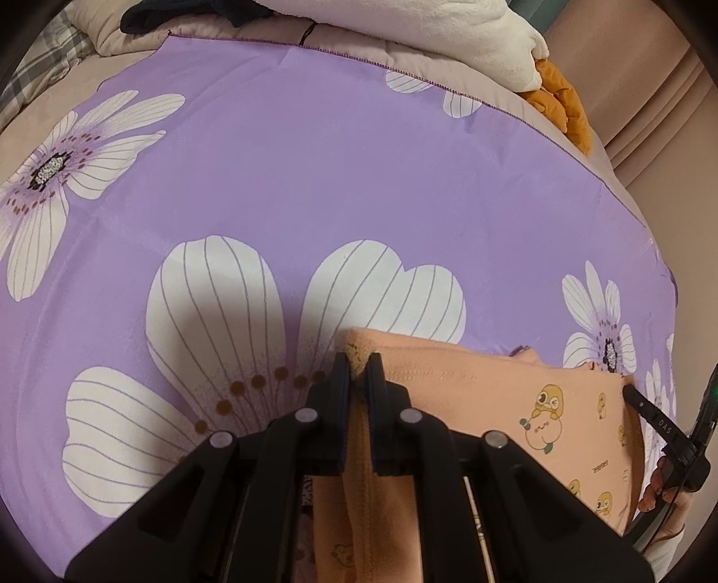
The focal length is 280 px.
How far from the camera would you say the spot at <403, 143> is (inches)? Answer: 8.6 in
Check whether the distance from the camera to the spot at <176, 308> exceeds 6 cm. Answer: yep
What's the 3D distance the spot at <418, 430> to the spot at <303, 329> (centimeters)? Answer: 7.3 cm
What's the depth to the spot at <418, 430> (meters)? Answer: 0.070 m
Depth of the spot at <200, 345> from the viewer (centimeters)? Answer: 10.5 cm
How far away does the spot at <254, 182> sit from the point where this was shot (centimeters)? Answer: 15.0 cm
